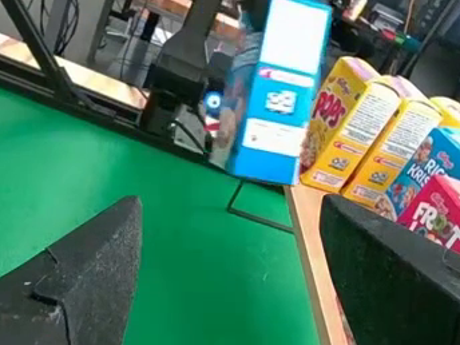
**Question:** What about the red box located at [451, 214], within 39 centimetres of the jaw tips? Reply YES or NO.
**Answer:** YES

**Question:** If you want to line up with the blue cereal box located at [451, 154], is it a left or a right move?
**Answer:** right

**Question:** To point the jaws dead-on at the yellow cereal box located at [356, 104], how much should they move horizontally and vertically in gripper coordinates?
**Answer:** right by 13.8 centimetres, down by 5.4 centimetres

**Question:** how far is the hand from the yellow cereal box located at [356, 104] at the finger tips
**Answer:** about 33.7 centimetres

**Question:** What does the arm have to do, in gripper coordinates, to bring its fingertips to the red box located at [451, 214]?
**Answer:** right by 13.2 centimetres, down by 6.8 centimetres, forward by 12.0 centimetres

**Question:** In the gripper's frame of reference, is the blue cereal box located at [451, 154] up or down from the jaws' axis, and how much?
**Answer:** down by 7.3 centimetres

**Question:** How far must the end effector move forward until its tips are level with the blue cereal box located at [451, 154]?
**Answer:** about 22.6 centimetres

